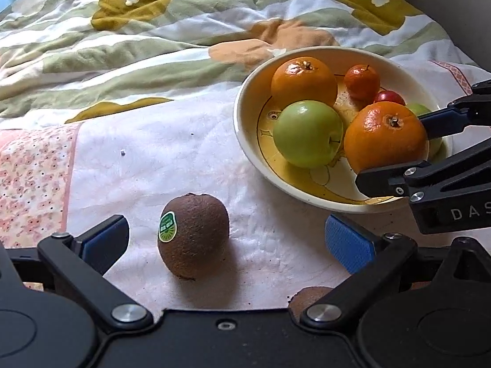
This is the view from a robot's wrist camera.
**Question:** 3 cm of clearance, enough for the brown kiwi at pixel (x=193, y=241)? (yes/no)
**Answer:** No

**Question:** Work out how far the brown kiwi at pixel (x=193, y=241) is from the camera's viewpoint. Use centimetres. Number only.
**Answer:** 21

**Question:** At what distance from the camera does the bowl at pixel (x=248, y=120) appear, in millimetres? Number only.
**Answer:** 291

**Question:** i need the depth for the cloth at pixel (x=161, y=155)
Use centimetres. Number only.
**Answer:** 30

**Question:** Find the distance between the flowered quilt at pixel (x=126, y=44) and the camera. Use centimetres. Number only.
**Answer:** 74

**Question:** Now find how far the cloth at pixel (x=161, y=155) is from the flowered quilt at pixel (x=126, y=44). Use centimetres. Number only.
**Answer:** 53

